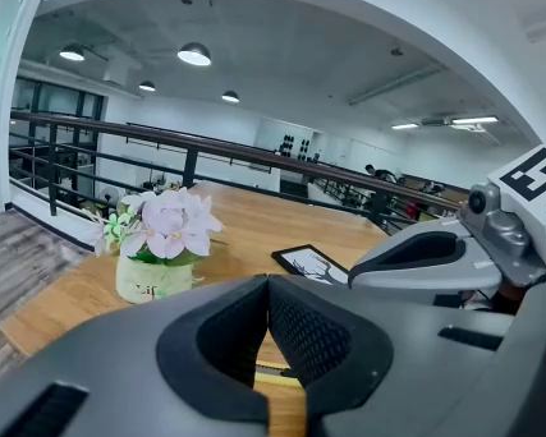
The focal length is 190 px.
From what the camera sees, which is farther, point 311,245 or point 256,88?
point 256,88

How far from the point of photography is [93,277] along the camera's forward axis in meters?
0.257

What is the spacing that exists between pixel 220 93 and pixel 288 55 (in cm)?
247.7

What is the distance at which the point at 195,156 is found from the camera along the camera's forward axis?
1087mm

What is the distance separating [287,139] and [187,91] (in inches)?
141.55

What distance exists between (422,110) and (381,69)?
2167 mm

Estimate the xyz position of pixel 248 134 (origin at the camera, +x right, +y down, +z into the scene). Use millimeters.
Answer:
(-758, -2617, 5602)

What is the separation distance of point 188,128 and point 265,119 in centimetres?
253.2

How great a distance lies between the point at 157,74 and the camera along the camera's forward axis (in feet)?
14.617

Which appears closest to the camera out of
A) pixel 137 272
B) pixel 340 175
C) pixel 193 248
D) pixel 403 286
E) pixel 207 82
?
pixel 403 286

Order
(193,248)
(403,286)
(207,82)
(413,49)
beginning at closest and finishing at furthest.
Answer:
(403,286)
(193,248)
(413,49)
(207,82)

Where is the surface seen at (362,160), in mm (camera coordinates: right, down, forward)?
(3054, -1892, 5989)

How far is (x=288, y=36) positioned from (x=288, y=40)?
145 mm

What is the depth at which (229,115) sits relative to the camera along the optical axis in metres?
5.323

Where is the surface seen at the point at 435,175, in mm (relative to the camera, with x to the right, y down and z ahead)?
(5068, -1137, 4906)

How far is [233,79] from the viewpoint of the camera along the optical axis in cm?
474.9

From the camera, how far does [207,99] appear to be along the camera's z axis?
5050mm

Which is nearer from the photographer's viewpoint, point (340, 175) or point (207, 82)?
point (340, 175)

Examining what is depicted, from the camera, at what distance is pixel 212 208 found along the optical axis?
0.693 metres

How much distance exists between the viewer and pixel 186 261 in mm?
248

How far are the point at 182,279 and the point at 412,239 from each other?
0.996 ft

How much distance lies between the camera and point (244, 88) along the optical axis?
490.9 centimetres

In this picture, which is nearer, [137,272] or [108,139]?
[137,272]
